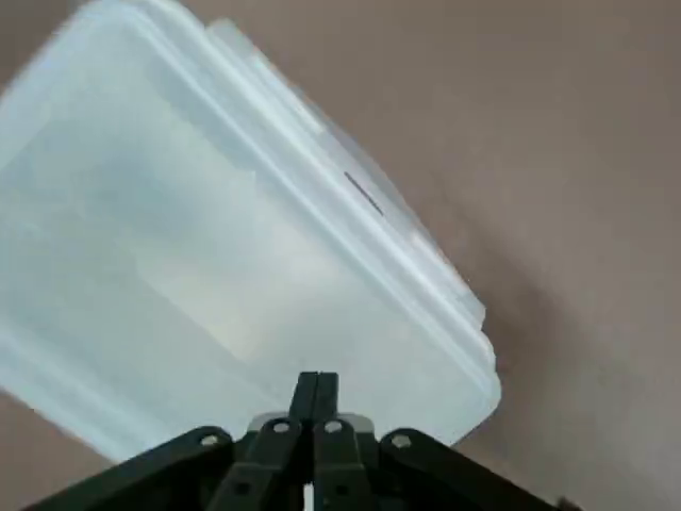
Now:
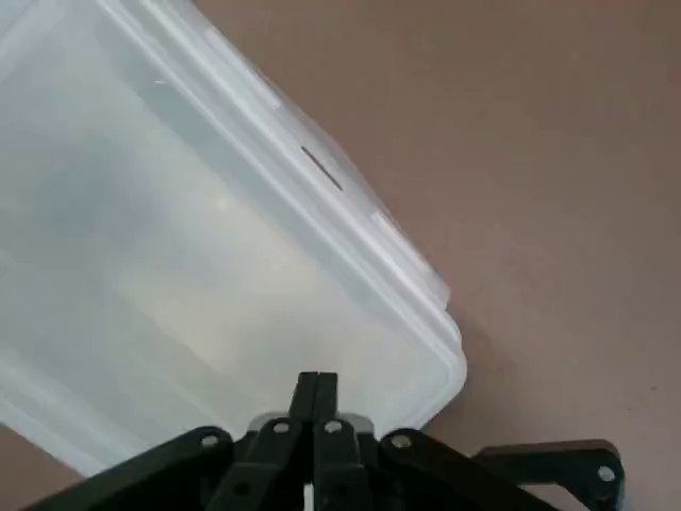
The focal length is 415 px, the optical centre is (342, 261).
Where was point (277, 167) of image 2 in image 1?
[318, 191]
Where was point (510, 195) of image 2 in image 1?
[534, 197]
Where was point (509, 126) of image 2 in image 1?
[537, 128]
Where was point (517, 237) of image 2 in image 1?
[540, 239]
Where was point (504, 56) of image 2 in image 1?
[536, 58]
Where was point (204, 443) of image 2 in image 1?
on the gripper
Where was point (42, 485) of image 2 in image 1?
[85, 462]
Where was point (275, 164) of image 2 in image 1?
[316, 188]
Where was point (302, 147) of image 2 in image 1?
[345, 172]
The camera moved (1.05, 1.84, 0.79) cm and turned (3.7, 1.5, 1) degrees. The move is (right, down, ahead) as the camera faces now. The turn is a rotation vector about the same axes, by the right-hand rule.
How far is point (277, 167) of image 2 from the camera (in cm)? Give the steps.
In image 1: (318, 191)
Lens distortion: small
Corrected for the turn = (318, 191) rotated by (-3.7, -1.5, -1) degrees = (306, 219)
Shift in y = 219 - 167 = 52 px
Pixels from centre = 219 - 261 = -42 px
Depth = (focal length * move down - pixels from centre * move ahead) / shift = (415 * 1.84 - (-42) * 0.79) / 52 = (763.6 - (-33.18)) / 52 = 796.78 / 52 = 15.3 cm
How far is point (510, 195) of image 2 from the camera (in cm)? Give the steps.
In image 1: (534, 197)
Lens distortion: small
Corrected for the turn = (534, 197) rotated by (-3.7, -1.5, -1) degrees = (519, 222)
Shift in y = 222 - 195 = 27 px
Pixels from centre = 222 - 261 = -39 px
Depth = (focal length * move down - pixels from centre * move ahead) / shift = (415 * 1.84 - (-39) * 0.79) / 27 = (763.6 - (-30.81)) / 27 = 794.41 / 27 = 29.4 cm
